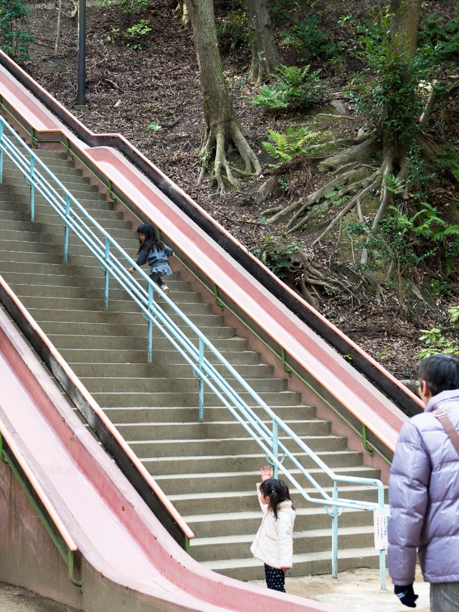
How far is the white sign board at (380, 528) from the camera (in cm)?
552.7
